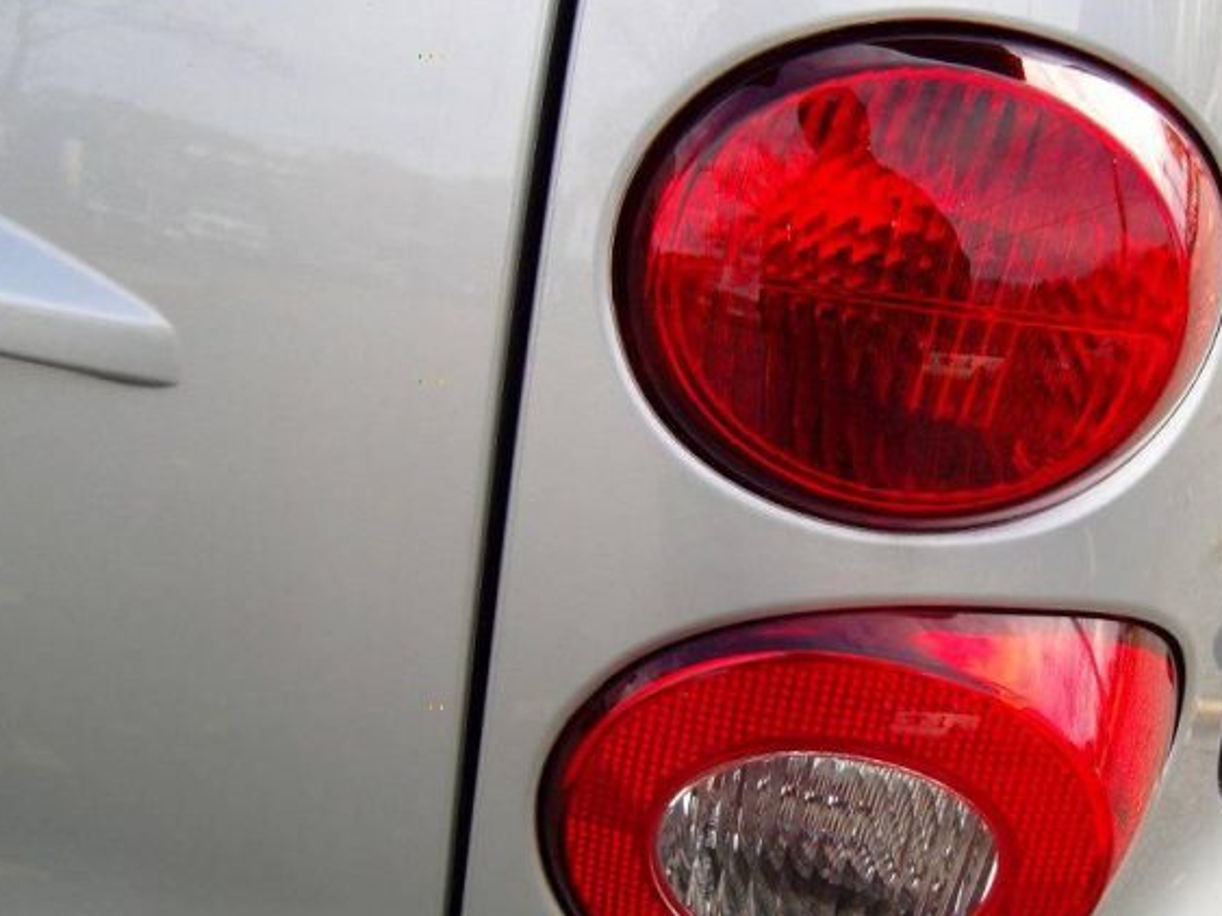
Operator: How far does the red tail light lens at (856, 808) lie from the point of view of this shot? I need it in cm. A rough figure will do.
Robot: 68 centimetres.
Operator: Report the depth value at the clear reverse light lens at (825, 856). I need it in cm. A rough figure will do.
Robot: 69 centimetres.
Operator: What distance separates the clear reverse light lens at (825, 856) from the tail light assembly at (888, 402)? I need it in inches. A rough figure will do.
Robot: 5 inches.
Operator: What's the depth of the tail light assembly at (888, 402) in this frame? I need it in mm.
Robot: 649 millimetres.
